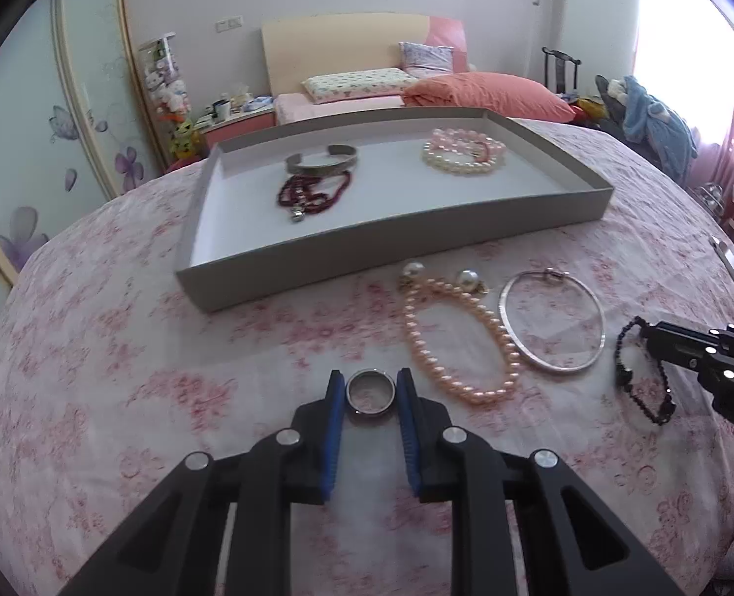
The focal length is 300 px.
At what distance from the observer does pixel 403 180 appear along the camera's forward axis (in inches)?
9.41

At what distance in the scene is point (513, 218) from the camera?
17.4 cm

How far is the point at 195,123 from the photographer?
1485mm

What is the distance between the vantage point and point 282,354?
0.463ft

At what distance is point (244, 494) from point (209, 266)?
0.373ft

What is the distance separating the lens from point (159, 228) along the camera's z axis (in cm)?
22.4

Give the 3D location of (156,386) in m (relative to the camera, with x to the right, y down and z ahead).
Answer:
(-0.114, 0.046, 0.129)

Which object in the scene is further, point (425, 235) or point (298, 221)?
point (298, 221)

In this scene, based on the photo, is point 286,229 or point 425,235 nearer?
point 425,235

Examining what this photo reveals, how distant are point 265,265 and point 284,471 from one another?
0.106m

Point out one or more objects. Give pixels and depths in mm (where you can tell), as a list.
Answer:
- orange pillow [486, 96]: 943 mm
- wide silver ring [371, 392]
- pink pearl bracelet [456, 339]
- grey tray [372, 241]: 156 mm
- black bead bracelet [643, 384]
- thin silver bangle [552, 322]

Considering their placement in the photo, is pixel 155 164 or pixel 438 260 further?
pixel 155 164

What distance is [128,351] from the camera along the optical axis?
0.143 m

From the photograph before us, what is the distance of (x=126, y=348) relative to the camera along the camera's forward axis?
0.144 m

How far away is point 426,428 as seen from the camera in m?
0.078

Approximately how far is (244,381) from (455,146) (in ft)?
0.858

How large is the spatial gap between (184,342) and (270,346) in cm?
5.4

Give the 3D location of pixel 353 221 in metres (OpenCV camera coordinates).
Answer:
(-0.009, -0.052, 0.203)
